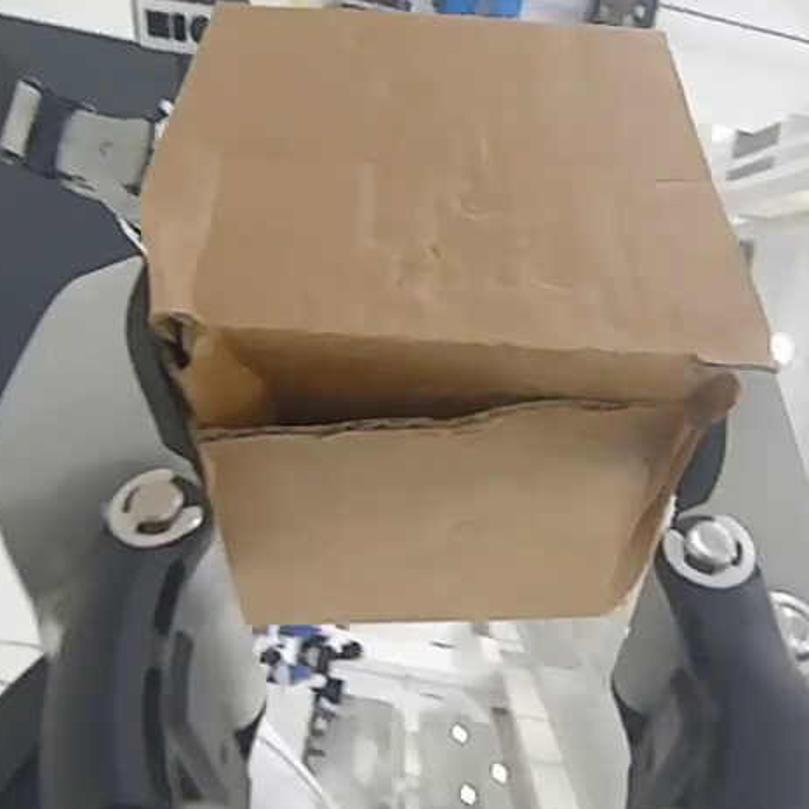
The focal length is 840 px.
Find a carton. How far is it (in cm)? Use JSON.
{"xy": [447, 235], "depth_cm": 10.5}
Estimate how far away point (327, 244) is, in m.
0.103
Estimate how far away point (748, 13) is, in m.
7.227
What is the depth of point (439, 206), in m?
0.109
